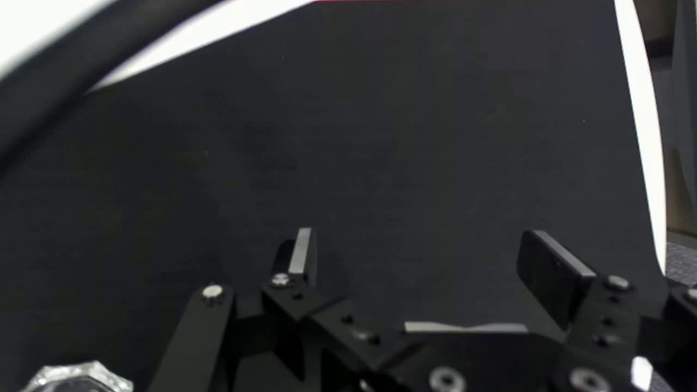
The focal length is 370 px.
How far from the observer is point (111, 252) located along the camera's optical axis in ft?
0.643

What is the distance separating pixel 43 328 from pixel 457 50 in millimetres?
278

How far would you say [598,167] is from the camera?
27.9 cm

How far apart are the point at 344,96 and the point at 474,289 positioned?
16.5 cm

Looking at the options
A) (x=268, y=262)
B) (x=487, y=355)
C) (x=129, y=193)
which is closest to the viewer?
(x=487, y=355)

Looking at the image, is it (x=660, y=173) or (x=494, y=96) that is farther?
(x=660, y=173)

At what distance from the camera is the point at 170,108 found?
0.626 feet

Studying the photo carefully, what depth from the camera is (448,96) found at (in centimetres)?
23.3

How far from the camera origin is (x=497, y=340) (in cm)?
8.5

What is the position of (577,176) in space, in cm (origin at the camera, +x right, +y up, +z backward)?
(17.3, 1.4, -27.5)

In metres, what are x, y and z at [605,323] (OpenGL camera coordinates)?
(0.062, -0.030, -0.088)

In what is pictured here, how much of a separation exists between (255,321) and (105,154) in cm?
13.6

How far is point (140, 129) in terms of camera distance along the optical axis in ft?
0.619

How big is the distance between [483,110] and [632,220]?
0.171 meters

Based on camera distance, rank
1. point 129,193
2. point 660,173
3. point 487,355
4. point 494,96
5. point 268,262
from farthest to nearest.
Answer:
point 660,173
point 494,96
point 268,262
point 129,193
point 487,355

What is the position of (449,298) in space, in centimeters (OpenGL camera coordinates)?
(7.5, -7.3, -26.4)

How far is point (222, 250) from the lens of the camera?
8.34 inches

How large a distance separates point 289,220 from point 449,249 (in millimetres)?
113

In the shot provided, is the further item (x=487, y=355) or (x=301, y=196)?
(x=301, y=196)

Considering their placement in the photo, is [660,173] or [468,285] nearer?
[468,285]

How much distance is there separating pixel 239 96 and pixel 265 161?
0.122 ft

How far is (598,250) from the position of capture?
296 mm

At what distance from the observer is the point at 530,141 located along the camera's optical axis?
0.843 ft
